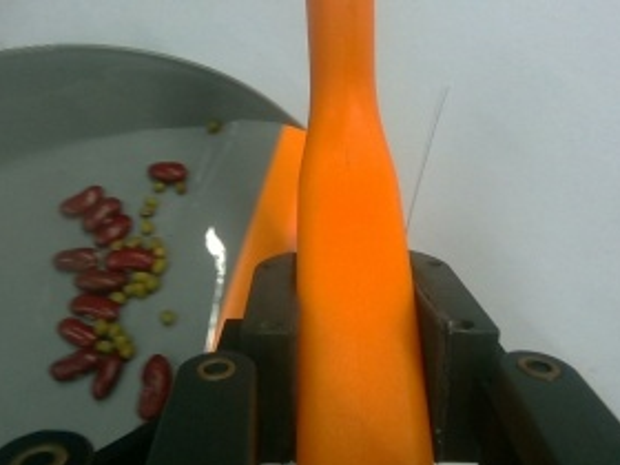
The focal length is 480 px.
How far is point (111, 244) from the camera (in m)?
0.173
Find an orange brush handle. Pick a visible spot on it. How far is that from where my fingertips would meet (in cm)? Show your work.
Where the fingertips would meet: pixel (342, 293), depth ≈ 11.2 cm
Orange brush handle: pixel (357, 222), depth ≈ 9.5 cm
Ahead = object depth − fingertip depth = 9.5 − 11.2 = -1.7 cm
Right of the fingertips ≈ 0.2 cm
Down from the fingertips ≈ -1.5 cm
Distance = √(ahead² + right² + down²) = √((-1.7)² + 0.2² + (-1.5)²) = 2.3 cm
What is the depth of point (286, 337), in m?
0.077
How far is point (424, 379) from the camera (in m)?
0.083
